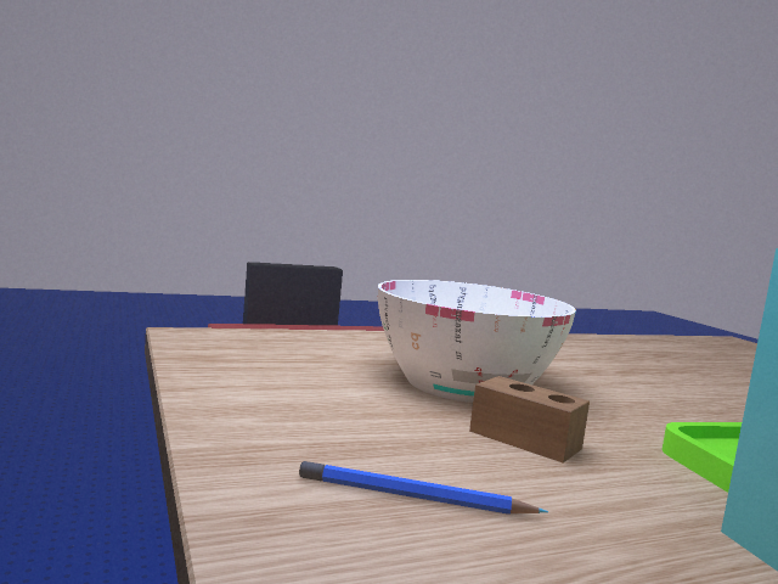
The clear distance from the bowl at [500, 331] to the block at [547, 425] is 1.7cm.
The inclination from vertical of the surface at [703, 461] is 0°.
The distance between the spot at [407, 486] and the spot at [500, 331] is 17.9cm.
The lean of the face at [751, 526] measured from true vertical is 0°.
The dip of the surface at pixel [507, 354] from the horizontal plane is 70°.
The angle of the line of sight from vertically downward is 82°.
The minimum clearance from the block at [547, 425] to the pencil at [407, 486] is 8.8cm.
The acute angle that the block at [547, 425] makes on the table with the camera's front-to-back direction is 55°.
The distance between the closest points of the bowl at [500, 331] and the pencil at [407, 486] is 16.2cm.
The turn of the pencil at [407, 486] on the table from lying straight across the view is 10°.
